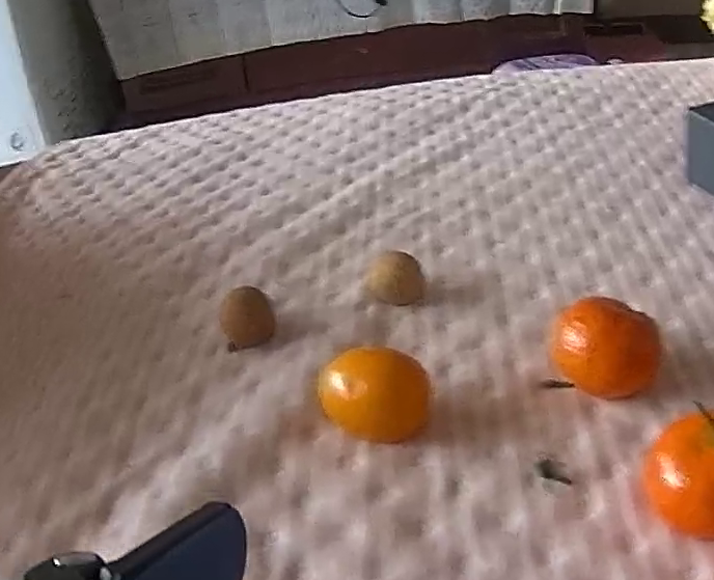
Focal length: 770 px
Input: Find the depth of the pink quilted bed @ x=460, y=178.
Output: Around 44cm.
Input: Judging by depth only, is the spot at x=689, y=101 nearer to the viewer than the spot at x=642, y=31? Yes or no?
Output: Yes.
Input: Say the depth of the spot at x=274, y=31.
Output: Around 179cm.
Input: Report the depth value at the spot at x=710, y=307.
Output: Around 30cm.
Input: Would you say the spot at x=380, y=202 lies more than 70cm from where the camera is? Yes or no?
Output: No.
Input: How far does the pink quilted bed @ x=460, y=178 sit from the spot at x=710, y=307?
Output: Around 18cm.
